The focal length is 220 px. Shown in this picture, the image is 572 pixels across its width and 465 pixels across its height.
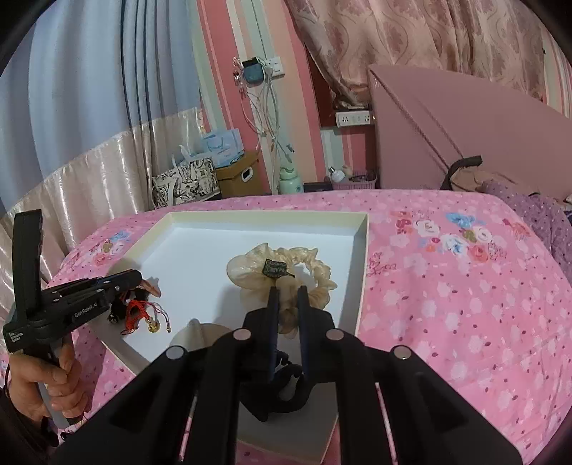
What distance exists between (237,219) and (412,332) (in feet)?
0.838

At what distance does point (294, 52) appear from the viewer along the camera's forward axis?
67.4cm

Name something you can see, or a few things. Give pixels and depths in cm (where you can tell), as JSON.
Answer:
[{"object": "tray", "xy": [361, 256]}, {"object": "bracelet", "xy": [138, 311]}, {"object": "dark scrunchie", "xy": [282, 390]}, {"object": "cream scrunchie", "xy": [307, 265], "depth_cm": 15.0}]

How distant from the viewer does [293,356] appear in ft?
0.516

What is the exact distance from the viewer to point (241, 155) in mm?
905

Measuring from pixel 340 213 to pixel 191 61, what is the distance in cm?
107.0

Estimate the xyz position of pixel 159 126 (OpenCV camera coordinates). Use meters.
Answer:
(-0.490, -0.417, 0.673)

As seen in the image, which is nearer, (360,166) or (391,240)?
(391,240)

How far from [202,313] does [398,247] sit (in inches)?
8.66

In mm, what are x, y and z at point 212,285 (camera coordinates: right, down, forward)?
(-85, 58, 238)

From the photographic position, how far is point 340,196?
331mm

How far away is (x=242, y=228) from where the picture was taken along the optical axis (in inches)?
12.32

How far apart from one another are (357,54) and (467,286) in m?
0.906

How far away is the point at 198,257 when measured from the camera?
28.6 cm

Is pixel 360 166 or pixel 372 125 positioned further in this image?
pixel 360 166

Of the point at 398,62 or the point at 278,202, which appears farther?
the point at 398,62

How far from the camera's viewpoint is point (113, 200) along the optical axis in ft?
1.775

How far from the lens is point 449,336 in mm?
125
